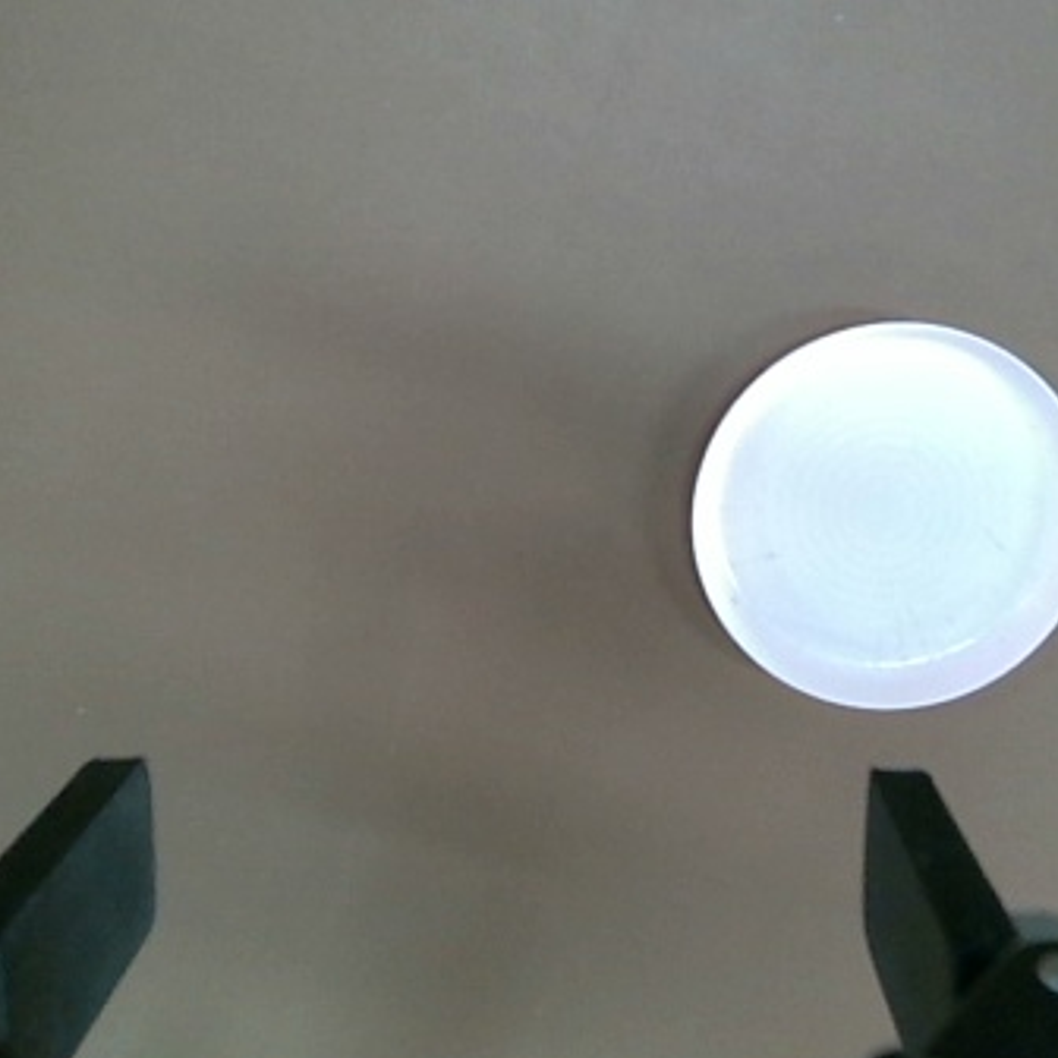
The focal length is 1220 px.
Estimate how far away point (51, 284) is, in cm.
56.7
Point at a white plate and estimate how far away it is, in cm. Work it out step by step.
Pixel: (895, 489)
Edge pixels: (894, 322), (894, 706)
Span in pixels = 706 - 322 = 384 px
Real span ≈ 18.5 cm
Depth = focal length · real span / span in pixels = 1220 · 18.5 / 384 = 58.8 cm
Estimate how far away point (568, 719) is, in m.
0.597
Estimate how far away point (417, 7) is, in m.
0.543
